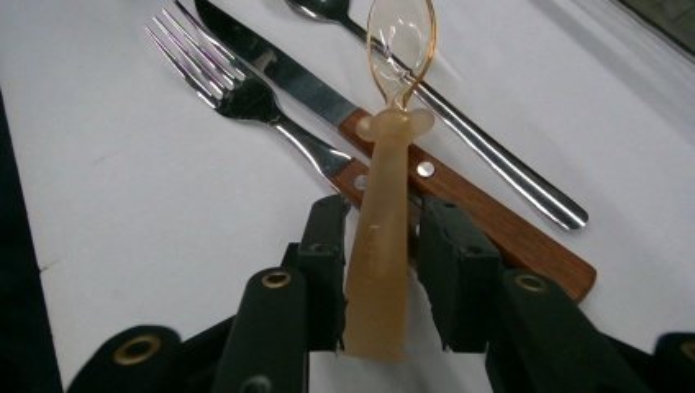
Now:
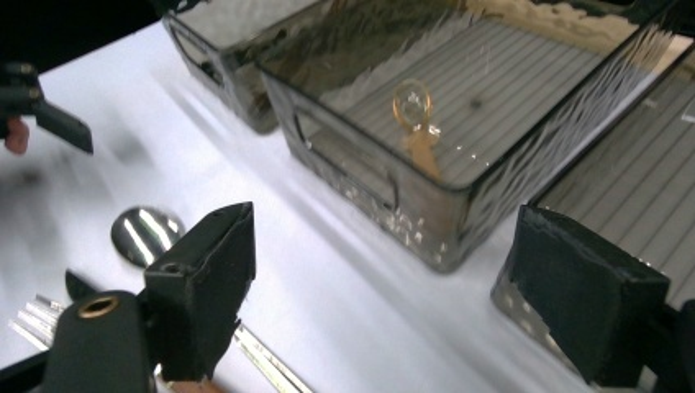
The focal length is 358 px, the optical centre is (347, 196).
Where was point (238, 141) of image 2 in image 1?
out of view
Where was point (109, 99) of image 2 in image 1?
out of view
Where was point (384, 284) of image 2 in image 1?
[644, 85]
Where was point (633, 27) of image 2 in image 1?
out of view
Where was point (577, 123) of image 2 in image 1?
out of view
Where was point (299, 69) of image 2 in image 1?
out of view
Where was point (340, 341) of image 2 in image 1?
[583, 138]
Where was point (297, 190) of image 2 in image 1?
out of view
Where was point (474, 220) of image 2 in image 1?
out of view
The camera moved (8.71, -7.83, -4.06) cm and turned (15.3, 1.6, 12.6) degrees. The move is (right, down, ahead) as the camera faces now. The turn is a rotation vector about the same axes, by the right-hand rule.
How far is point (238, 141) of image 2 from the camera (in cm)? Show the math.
Same point in image 1: out of view, so can't triangulate
Estimated depth ~ 28.9 cm
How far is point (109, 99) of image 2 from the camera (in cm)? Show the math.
Same point in image 1: out of view, so can't triangulate
Estimated depth ~ 36.2 cm
